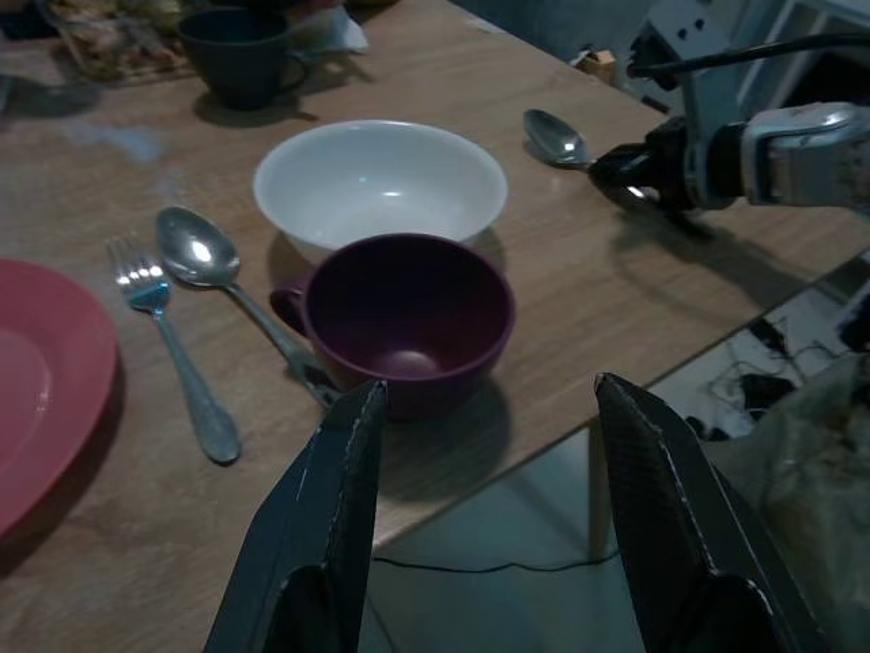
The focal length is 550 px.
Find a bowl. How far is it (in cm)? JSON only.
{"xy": [340, 184], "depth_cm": 39.2}
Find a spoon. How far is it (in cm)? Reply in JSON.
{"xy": [200, 255], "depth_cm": 34.4}
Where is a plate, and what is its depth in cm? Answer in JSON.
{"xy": [59, 343], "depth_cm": 28.3}
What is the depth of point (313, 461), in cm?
7.8
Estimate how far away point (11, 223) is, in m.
0.37
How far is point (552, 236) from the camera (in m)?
0.40
